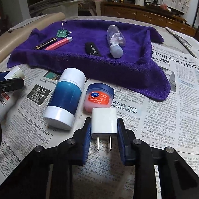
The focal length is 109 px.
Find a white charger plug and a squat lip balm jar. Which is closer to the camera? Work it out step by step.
White charger plug: pixel (104, 121), depth ≈ 10.5 cm
Squat lip balm jar: pixel (99, 97), depth ≈ 12.9 cm
Depths: 10.5 < 12.9
Closer to the camera: white charger plug
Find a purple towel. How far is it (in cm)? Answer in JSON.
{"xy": [119, 72], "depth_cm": 14.8}
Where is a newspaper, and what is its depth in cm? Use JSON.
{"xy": [190, 100], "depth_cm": 14.6}
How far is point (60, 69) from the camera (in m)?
0.175
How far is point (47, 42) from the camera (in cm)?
25.0
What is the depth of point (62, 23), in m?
0.312
